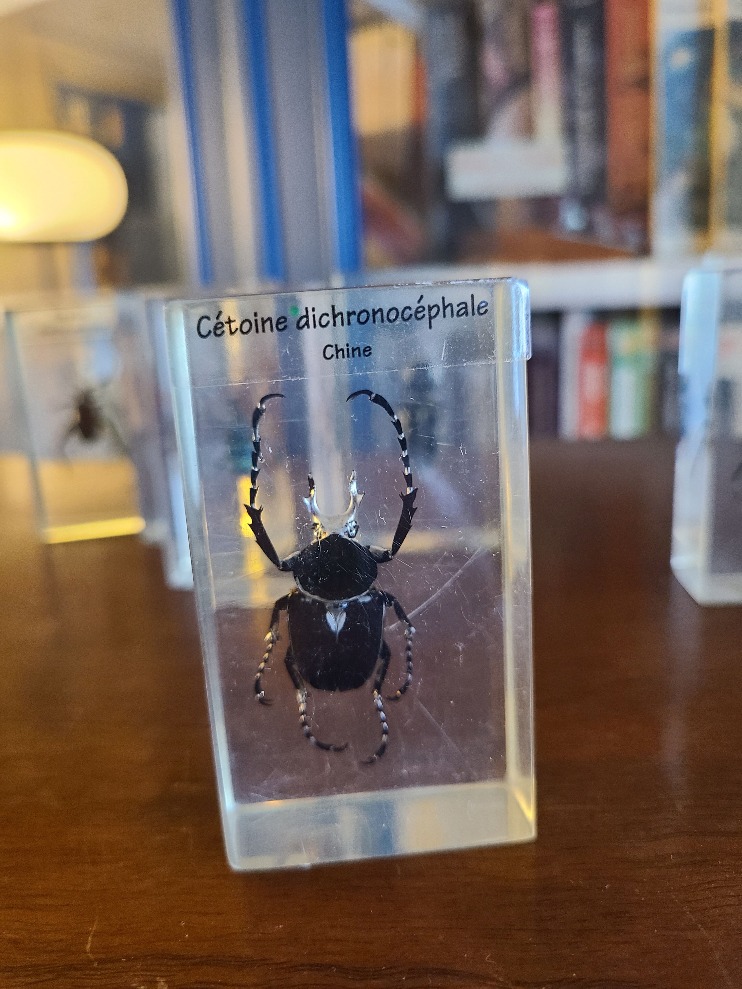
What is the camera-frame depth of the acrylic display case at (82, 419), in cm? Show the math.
Edge pixels: (57, 306), (88, 538)
Physical size across the view ≈ 7.7 cm
Size in pixels = √((88 − 57)² + (538 − 306)²) = 234 px
Focal length ≈ 740 px
Distance = focal length × physical size ÷ size in pixels = 740 × 7.7 ÷ 234 = 24.4 cm
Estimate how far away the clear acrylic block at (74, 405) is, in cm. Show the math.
Edge pixels: (58, 306), (88, 539)
Physical size across the view ≈ 7.7 cm
Size in pixels = √((88 − 58)² + (539 − 306)²) = 235 px
Distance = focal length × physical size ÷ size in pixels = 740 × 7.7 ÷ 235 = 24.2 cm
